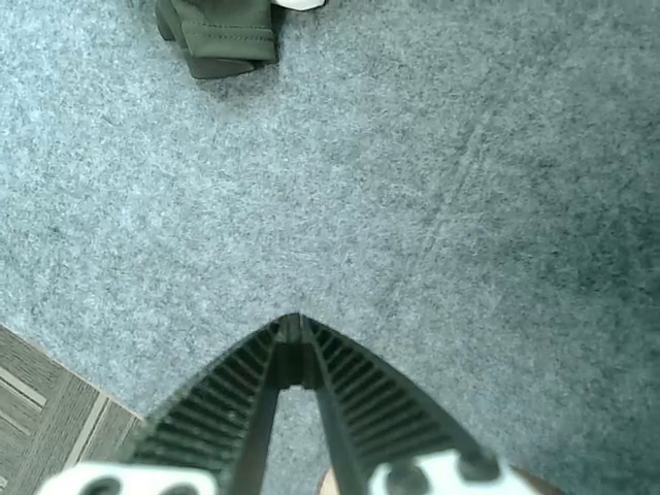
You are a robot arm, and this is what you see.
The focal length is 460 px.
Let me know whether the olive garment located at (x=222, y=37) is farther from the camera than 0.5 meters. (Y/N)
N
Let me know whether the surface at (x=454, y=360) is farther from the camera than 0.1 meters. (Y/N)
Y
Let me know whether the surface at (x=336, y=250) is farther from the camera than 0.2 meters. (Y/N)
Y
Let me know whether the surface at (x=109, y=40) is farther from the camera than 0.6 meters. (Y/N)
N
Let me know whether the surface at (x=37, y=459) is farther from the camera than 1.8 meters. (Y/N)
N
Let me know whether the surface at (x=482, y=259) is farther from the camera than 0.1 meters. (Y/N)
Y
